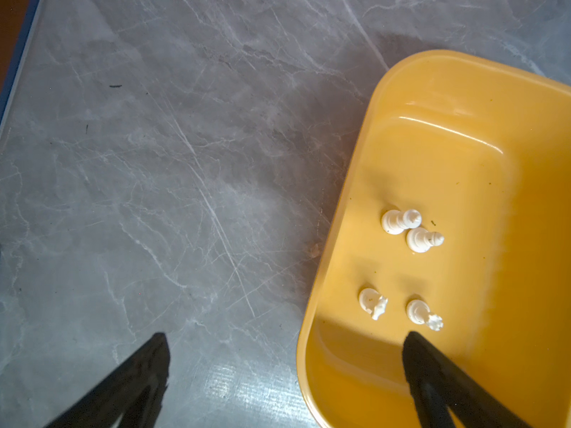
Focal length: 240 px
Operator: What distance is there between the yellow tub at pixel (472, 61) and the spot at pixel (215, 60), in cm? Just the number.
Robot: 21.4
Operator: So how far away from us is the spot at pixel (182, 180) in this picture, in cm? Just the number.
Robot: 22.6
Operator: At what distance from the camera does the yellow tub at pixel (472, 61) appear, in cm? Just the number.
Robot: 15.7
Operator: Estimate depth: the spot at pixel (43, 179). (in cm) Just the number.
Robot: 23.2
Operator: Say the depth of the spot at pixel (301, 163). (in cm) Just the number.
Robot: 22.3
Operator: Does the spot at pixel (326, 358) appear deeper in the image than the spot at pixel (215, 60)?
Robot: no
